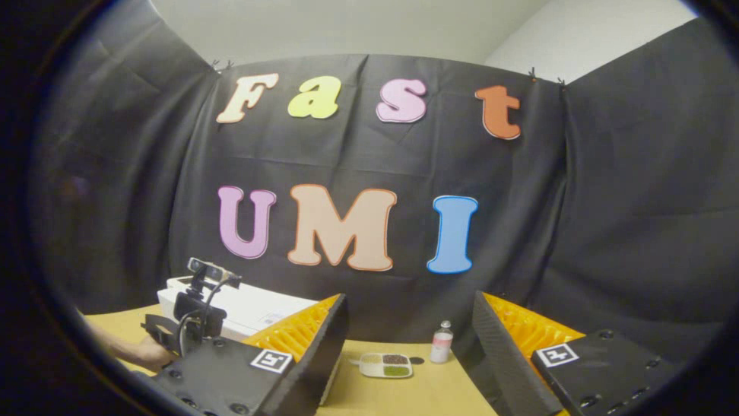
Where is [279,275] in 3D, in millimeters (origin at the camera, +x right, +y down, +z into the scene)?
(-351, 293, 858)

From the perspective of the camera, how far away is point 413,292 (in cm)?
84.1

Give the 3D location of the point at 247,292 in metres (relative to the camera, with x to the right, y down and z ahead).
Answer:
(-0.380, 0.291, 0.634)

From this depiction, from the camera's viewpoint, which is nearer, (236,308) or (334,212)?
(236,308)

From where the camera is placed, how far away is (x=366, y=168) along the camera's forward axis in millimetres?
861

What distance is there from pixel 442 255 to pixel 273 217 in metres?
0.637

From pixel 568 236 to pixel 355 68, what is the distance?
1.151 m

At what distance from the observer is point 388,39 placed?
1.674 metres

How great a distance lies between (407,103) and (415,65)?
23.9 cm

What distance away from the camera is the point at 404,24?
1457 mm

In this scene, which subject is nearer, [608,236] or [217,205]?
[608,236]

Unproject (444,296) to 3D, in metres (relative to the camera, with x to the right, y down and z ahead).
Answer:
(0.269, 0.387, 0.835)

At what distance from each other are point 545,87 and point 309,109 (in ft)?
3.453

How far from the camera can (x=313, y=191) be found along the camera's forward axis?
2.827 ft

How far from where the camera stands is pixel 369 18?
141.0 centimetres

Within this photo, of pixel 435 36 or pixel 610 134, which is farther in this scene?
pixel 435 36

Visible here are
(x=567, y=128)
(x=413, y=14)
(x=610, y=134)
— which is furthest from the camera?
(x=413, y=14)

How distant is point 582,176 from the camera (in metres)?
0.637

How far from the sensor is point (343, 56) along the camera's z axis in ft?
2.885

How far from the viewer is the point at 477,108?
0.831m

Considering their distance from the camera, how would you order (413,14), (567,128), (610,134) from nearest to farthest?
(610,134) → (567,128) → (413,14)

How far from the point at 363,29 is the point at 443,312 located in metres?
2.326

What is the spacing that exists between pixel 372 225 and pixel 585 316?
86.4cm
